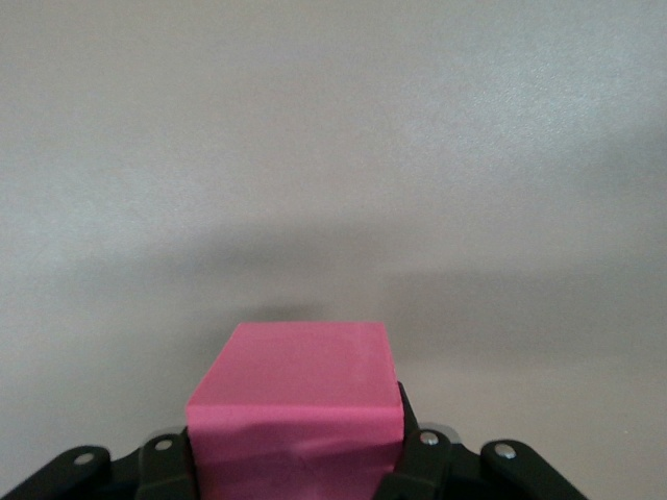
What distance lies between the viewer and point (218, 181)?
260 millimetres

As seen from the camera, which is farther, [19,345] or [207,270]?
[19,345]

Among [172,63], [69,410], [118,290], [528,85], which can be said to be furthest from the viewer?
[69,410]

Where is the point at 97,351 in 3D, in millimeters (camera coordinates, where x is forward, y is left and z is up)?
(291, 174, -73)

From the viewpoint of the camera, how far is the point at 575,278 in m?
0.24

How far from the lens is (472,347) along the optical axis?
0.850ft

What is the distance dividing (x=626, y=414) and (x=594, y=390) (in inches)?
1.02

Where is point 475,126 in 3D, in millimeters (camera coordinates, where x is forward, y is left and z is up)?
(236, -82, 74)

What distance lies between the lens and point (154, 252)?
273mm

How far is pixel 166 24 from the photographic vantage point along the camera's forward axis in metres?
0.25

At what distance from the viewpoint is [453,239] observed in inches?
9.79

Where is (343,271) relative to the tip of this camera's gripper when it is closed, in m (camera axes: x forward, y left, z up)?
(0.096, -0.016, 0.047)

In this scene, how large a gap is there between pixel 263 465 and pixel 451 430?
191 millimetres

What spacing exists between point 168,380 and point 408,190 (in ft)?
0.70

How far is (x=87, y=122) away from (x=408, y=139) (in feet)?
0.69

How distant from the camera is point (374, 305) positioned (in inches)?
10.31

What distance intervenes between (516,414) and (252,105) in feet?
0.86

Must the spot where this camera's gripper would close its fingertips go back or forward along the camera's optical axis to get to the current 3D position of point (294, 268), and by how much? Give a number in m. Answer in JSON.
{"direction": "forward", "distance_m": 0.100}

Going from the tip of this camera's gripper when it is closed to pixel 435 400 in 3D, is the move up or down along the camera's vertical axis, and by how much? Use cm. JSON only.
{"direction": "down", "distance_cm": 4.0}

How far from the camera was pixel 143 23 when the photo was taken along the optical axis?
0.25m

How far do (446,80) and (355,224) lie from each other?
100 millimetres

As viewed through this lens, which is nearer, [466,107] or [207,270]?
[466,107]

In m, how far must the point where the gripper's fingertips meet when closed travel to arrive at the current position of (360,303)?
0.11

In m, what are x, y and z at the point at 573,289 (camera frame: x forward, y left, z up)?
(0.246, -0.146, -0.023)

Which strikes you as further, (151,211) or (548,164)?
(151,211)

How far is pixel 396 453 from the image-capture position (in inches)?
4.28

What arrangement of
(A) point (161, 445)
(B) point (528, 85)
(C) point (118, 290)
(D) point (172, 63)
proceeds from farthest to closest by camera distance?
1. (C) point (118, 290)
2. (D) point (172, 63)
3. (B) point (528, 85)
4. (A) point (161, 445)
